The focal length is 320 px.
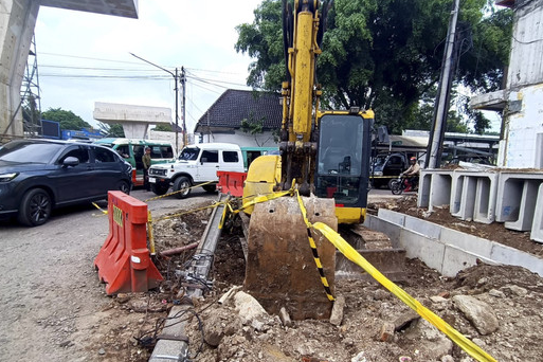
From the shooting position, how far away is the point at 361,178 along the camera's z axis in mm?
5233

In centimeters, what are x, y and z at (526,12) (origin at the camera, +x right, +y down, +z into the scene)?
(780, -516, 1009)

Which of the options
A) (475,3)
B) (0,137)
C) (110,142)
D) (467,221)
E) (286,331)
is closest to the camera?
(286,331)

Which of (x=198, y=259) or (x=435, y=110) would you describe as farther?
(x=435, y=110)

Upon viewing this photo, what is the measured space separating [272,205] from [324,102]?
57.7ft

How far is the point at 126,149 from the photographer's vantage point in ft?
40.5

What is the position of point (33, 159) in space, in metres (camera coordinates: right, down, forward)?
(-4.76, -0.43, 6.35)

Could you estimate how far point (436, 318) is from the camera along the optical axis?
186 centimetres

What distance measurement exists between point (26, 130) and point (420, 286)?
17911 mm

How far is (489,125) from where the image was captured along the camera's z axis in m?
26.0

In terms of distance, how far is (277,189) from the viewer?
4.96 meters

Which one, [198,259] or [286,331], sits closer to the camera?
[286,331]

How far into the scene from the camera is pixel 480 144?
23.5 m

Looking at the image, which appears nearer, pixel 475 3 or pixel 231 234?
pixel 231 234

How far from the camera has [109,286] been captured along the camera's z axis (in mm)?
3370

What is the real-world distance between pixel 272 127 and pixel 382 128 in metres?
19.6

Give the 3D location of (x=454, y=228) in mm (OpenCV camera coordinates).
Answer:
(3177, 821, 5658)

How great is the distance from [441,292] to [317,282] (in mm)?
1702

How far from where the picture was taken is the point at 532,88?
9742 millimetres

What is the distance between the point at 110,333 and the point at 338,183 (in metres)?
3.77

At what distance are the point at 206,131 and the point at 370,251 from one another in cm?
2235

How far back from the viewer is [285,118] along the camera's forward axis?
4857 millimetres

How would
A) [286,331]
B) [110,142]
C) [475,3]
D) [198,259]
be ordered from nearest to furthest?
[286,331], [198,259], [110,142], [475,3]
